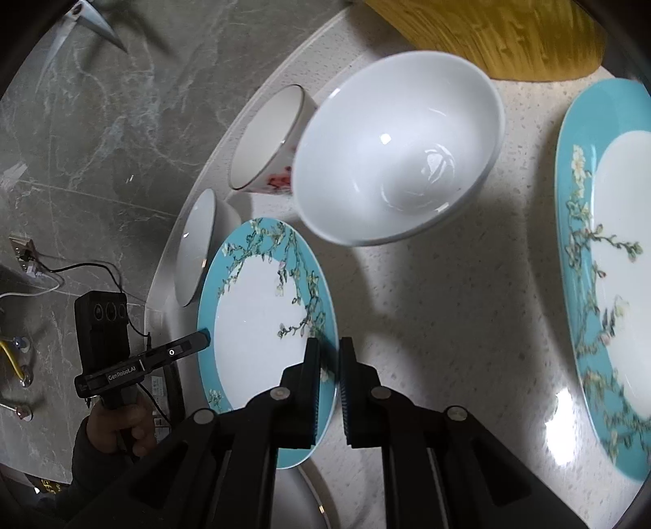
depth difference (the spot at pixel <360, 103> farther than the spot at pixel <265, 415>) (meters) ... 0.07
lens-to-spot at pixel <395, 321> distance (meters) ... 0.14
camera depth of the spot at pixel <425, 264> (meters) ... 0.14
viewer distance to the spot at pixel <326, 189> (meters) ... 0.14
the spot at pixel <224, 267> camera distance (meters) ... 0.21
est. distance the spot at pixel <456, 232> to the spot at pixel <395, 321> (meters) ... 0.06
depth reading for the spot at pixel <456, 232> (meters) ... 0.13
